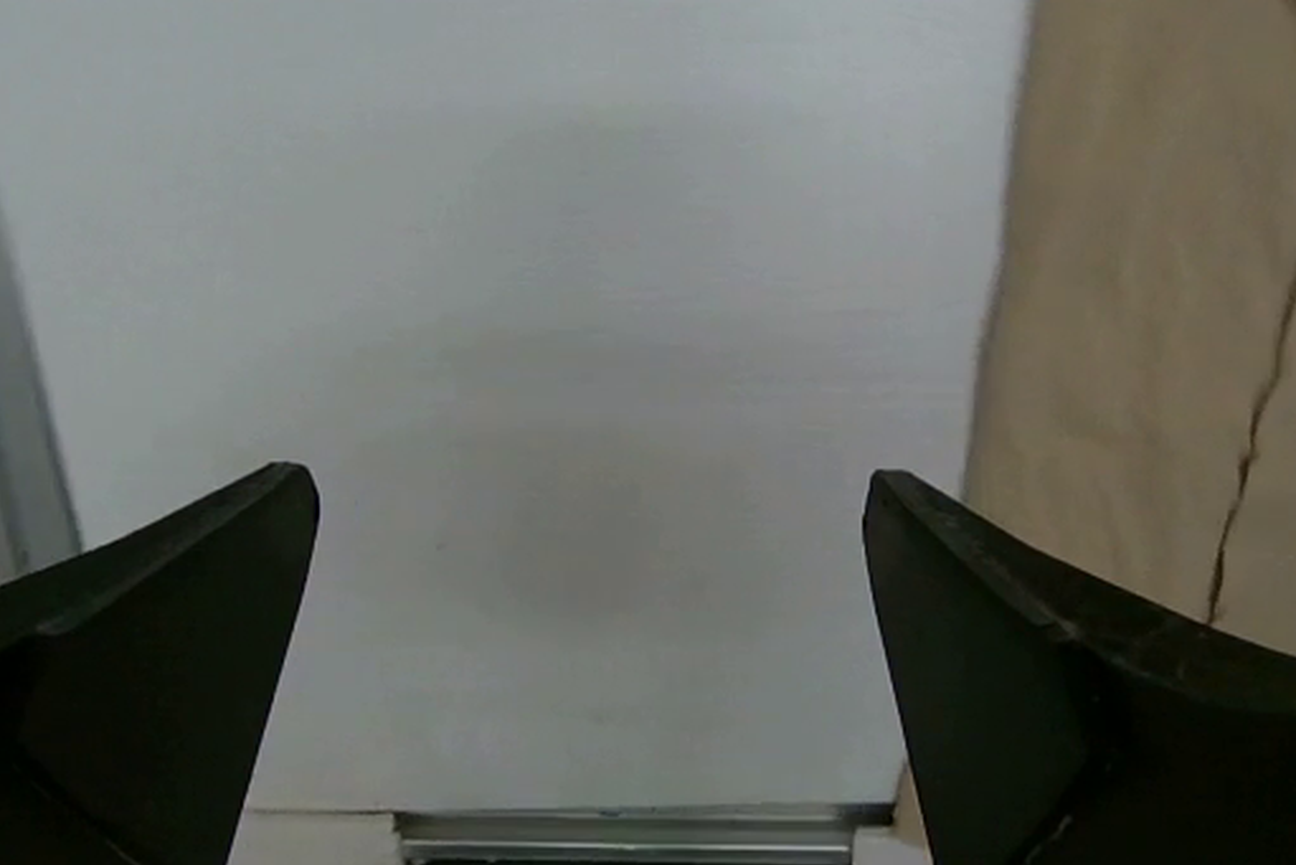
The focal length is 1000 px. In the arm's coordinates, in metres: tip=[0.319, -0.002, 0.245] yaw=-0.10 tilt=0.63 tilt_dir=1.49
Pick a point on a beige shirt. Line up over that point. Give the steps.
Beige shirt: pixel (1249, 216)
Spot straight below the gripper: (621, 267)
Offset right in the image ≈ 0.221 m
Offset up in the image ≈ 0.021 m
Image right, in the arm's axes = (cos(yaw), sin(yaw)) = (cos(-0.10), sin(-0.10)) = (0.995, -0.100)
Image up, in the arm's axes = (-sin(yaw), cos(yaw)) = (0.100, 0.995)
Move = offset right × image right + offset up × image up = 0.221 × (0.995, -0.100) + 0.021 × (0.100, 0.995) = (0.222, -0.001) m
Target = tip + move = (0.319, -0.002) + (0.222, -0.001) = (0.541, -0.003) m
Length of the move = √(0.222² + (-0.001)²) = 0.222 m
Lined up already (within 0.02 m)? 0.222 ≥ 0.02, so no
